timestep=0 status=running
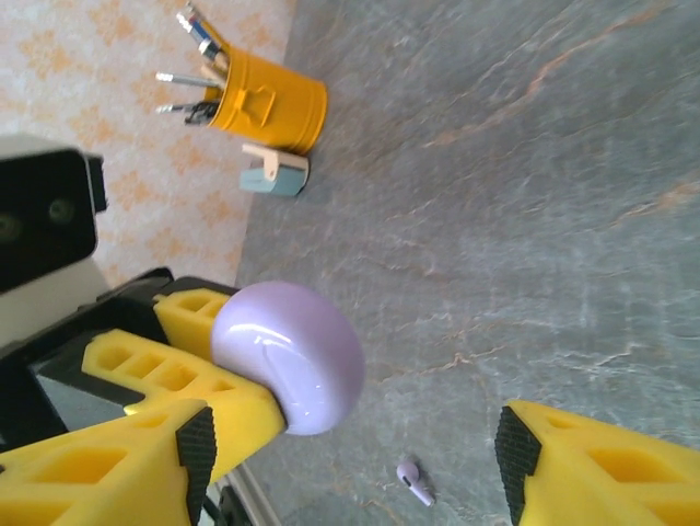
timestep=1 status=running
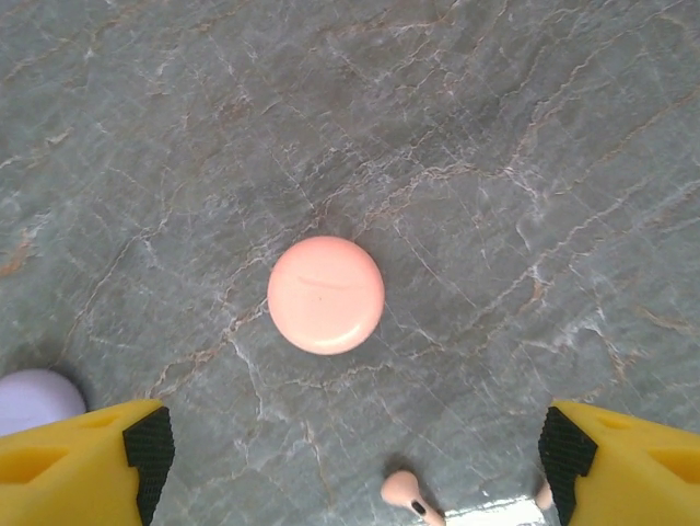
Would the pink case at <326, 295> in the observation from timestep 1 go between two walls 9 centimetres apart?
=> yes
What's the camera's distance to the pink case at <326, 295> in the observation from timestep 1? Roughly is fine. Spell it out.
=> seventeen centimetres
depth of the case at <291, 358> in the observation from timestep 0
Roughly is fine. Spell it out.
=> eleven centimetres
